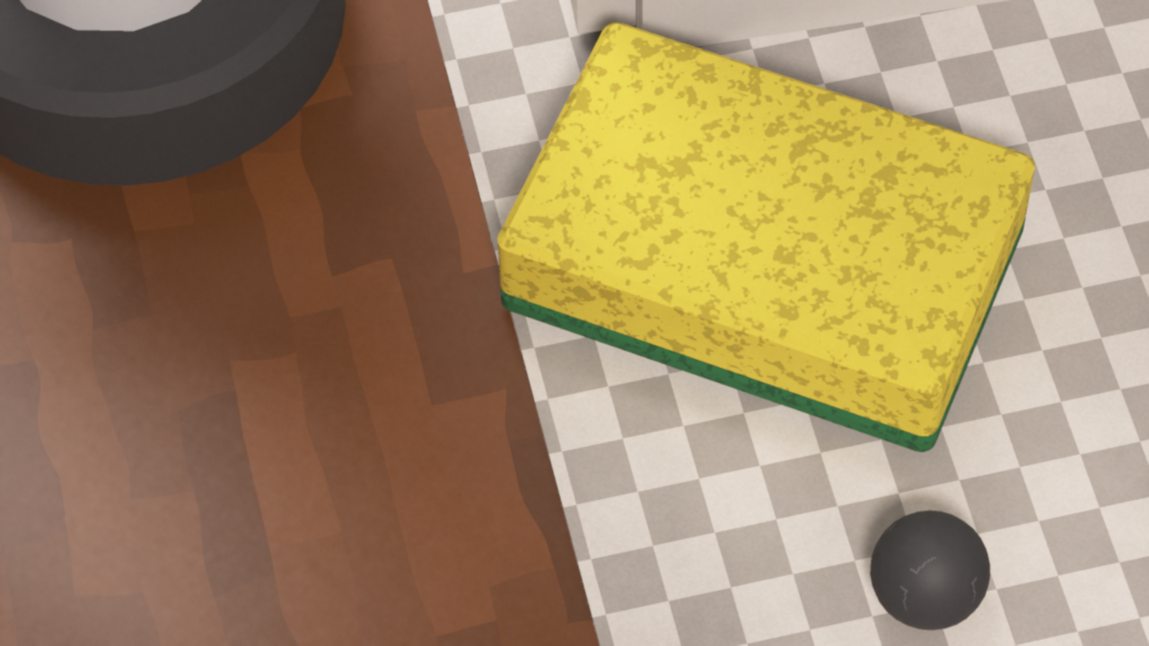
- Depth of the ball @ [930, 570] from the viewer?
A) 1.42 m B) 0.17 m C) 0.34 m D) 0.70 m
- D) 0.70 m
- Check: the sponge @ [766, 234] nearer than 1.6 m to camera?
A) No B) Yes
- B) Yes
- For this image, is pixel [150, 50] less than 0.39 m away from the camera?
A) No B) Yes
- A) No
- Depth reading at pixel [516, 452]?
A) 0.43 m B) 0.74 m C) 1.29 m
- B) 0.74 m
